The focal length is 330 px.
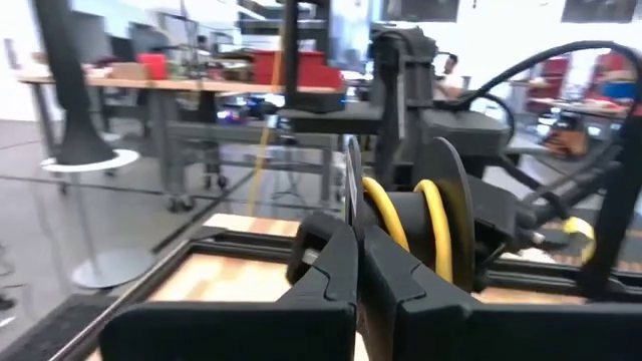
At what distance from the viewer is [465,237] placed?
107mm

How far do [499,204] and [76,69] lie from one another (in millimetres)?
1848

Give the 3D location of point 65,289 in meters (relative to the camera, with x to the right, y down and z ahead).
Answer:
(-1.319, 0.540, 1.642)

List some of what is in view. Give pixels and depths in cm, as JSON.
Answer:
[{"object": "black spool", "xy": [426, 215], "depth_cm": 12.1}]

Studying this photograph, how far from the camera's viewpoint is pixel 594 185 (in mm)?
494

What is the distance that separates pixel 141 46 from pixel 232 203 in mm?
2230

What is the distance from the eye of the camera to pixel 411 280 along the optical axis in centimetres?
6.6

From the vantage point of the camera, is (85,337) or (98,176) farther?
(98,176)

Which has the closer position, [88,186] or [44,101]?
[44,101]

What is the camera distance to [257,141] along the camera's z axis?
7.226 ft

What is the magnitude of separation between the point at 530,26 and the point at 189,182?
17.593ft

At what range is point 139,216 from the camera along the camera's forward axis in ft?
8.097

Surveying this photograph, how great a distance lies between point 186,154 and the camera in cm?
256.4

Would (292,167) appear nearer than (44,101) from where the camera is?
Yes

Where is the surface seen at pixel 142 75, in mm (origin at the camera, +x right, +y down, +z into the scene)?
(-1271, -760, 2265)

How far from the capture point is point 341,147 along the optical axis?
2.253 metres

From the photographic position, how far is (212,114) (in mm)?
2680

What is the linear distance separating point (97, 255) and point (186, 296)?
5.875 feet
